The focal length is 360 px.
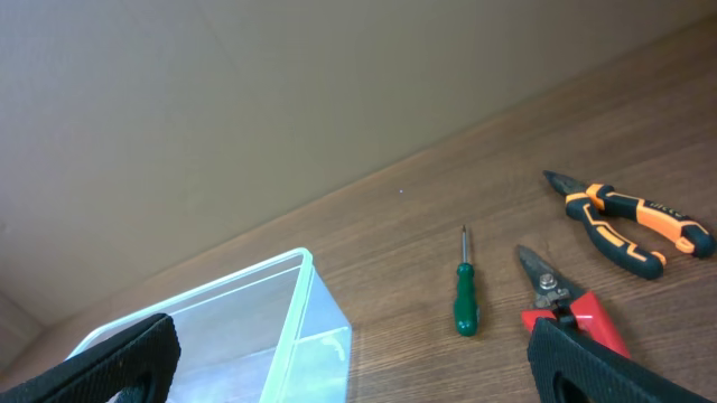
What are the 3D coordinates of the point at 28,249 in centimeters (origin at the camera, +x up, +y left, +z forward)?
(-10.7, 71.5, 78.7)

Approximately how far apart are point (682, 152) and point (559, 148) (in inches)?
4.50

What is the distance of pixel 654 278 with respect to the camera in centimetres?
24.1

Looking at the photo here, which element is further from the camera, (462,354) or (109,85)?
(109,85)

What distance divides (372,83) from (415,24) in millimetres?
103

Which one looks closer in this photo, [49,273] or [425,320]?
[425,320]

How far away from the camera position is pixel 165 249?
2.506 ft

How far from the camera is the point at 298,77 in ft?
1.86

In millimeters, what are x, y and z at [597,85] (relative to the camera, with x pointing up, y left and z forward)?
(157, -332, 493)

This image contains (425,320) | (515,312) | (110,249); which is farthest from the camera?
(110,249)

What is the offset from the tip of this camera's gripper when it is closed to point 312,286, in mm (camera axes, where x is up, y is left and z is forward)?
(-35, 35, 201)

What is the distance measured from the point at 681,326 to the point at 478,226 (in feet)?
0.61

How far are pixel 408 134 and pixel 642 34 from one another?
0.35 metres

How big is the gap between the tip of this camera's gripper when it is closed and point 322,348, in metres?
0.20

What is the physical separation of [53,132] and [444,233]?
0.70 metres

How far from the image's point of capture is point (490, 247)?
13.79 inches

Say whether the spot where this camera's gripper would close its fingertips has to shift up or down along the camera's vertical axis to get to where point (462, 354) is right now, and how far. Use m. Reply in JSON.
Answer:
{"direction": "down", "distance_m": 0.082}

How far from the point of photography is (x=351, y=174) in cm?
64.6

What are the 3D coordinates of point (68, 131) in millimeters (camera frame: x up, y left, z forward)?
(122, 508, 637)

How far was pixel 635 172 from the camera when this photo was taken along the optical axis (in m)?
0.33

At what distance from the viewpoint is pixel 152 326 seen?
8.4 cm

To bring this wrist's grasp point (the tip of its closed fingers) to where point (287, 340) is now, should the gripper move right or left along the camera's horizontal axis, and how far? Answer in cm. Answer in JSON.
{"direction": "left", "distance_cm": 4.4}

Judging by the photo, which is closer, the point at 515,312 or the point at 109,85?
the point at 515,312

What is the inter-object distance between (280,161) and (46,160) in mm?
445

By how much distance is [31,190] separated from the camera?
708 millimetres

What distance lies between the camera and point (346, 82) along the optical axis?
1.852 ft

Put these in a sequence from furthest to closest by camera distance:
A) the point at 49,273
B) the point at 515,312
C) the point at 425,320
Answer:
the point at 49,273
the point at 425,320
the point at 515,312
